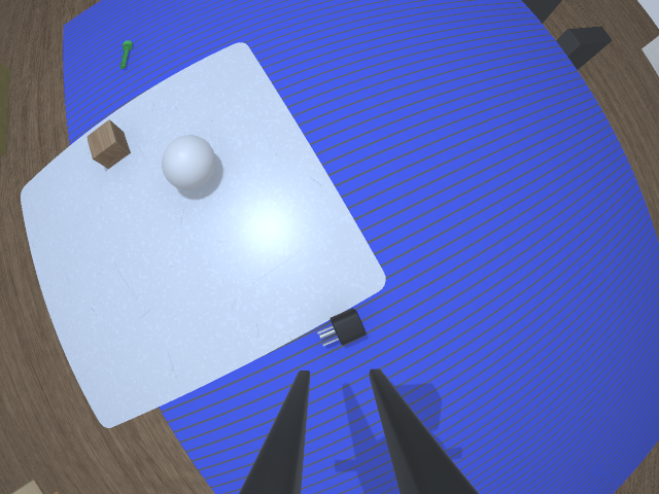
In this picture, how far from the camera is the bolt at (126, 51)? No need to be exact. Roughly 33 cm.
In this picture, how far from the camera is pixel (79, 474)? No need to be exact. Roughly 92 cm.
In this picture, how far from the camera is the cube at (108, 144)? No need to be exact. Roughly 29 cm.
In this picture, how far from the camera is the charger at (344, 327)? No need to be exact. Roughly 29 cm.
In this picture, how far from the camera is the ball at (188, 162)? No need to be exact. Roughly 28 cm.
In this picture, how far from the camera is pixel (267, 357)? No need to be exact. Roughly 31 cm.
